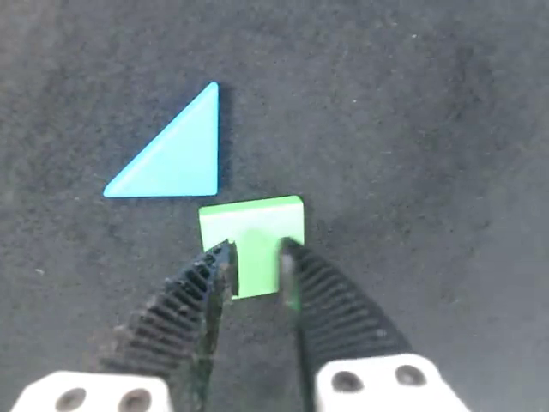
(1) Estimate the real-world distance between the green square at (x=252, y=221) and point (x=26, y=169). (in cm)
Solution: 7.2 cm
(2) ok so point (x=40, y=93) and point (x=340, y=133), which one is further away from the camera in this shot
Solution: point (x=340, y=133)
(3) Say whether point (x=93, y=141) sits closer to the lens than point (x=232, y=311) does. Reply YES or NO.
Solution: YES
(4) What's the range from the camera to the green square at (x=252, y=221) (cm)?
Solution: 13.3 cm
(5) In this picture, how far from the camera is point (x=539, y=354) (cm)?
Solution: 21.2 cm
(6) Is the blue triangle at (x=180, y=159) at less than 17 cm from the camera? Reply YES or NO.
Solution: YES
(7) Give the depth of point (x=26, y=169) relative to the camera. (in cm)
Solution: 11.9 cm
